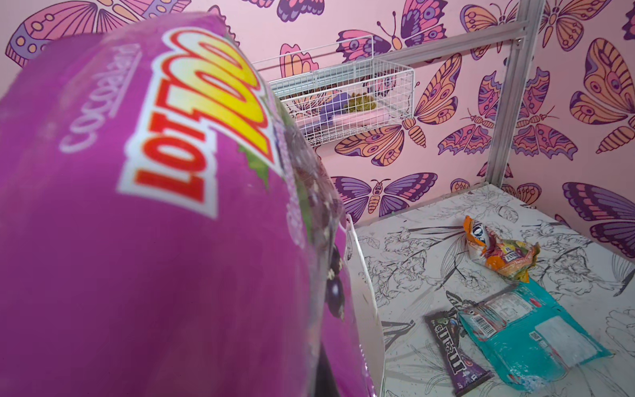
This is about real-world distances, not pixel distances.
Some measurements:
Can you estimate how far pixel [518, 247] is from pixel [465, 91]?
0.385 m
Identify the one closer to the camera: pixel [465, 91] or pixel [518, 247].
pixel [518, 247]
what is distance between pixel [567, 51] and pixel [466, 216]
0.408 m
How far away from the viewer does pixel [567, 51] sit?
0.624 m
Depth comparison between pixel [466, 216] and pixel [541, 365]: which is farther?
pixel [466, 216]
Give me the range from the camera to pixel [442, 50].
0.631 m
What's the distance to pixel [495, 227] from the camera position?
0.712 m
